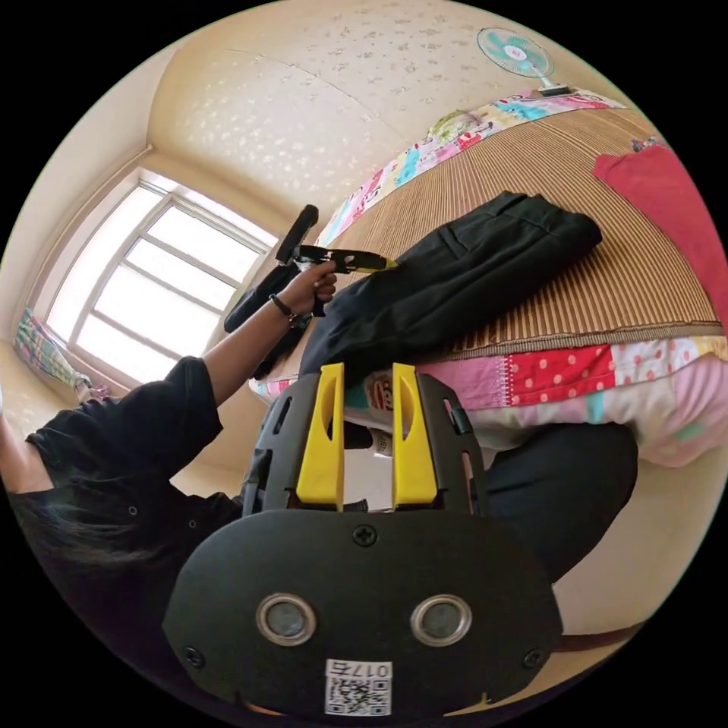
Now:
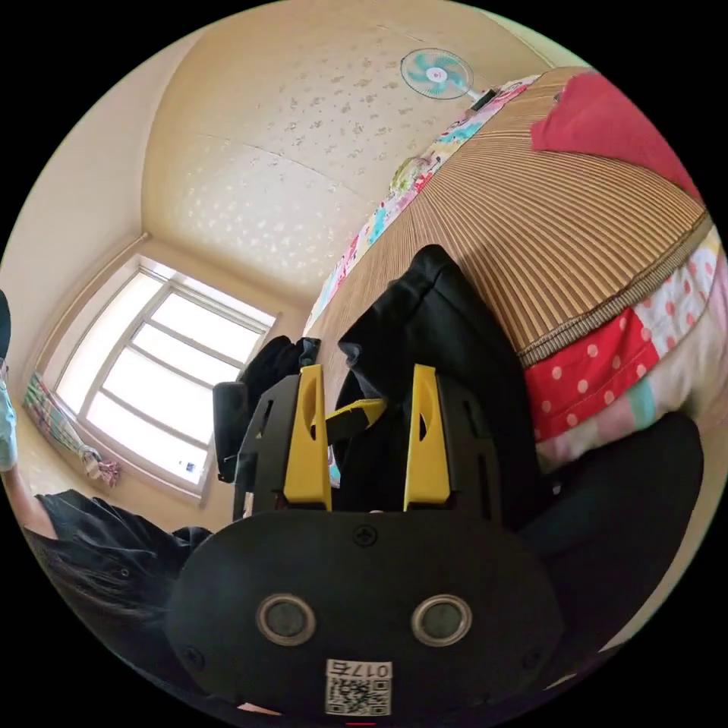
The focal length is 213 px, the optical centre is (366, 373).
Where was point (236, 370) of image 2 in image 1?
[232, 289]
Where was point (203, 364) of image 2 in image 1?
[199, 281]
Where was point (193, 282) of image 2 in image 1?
[195, 195]
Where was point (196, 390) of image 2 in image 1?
[189, 308]
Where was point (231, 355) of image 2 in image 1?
[228, 274]
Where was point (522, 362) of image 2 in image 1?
[519, 347]
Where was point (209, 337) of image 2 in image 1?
[207, 253]
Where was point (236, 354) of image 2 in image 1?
[233, 273]
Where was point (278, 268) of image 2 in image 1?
[290, 188]
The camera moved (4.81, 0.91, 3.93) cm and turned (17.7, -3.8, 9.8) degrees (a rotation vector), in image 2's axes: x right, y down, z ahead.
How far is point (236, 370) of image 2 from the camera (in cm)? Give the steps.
In image 1: (232, 289)
Lens distortion: too large to triangulate
Estimated depth ≈ 168.0 cm
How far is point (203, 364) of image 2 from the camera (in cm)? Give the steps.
In image 1: (199, 281)
Lens distortion: too large to triangulate
Estimated depth ≈ 153.3 cm
